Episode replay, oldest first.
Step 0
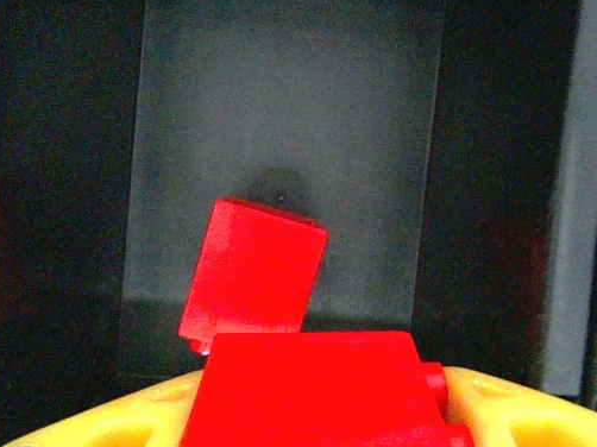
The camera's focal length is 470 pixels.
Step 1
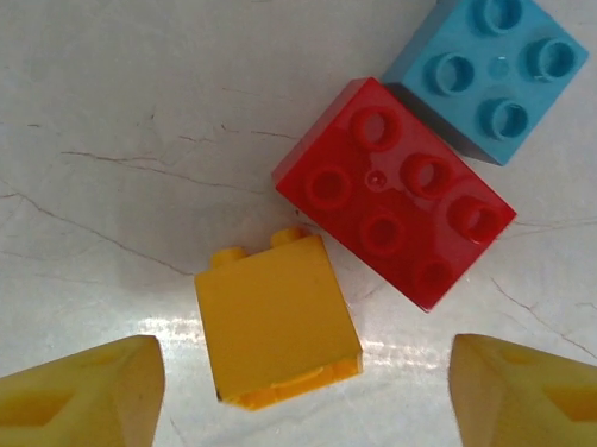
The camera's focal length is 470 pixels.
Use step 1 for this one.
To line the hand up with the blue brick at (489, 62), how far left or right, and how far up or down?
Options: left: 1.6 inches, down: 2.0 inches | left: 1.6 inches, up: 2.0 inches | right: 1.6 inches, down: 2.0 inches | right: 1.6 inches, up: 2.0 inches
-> right: 1.6 inches, up: 2.0 inches
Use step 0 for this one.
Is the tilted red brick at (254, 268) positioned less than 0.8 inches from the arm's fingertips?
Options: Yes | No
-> No
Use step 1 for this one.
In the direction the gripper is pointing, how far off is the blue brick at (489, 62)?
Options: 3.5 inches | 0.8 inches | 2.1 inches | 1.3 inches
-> 1.3 inches
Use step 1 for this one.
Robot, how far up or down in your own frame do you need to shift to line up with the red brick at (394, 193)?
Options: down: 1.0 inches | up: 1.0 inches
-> up: 1.0 inches
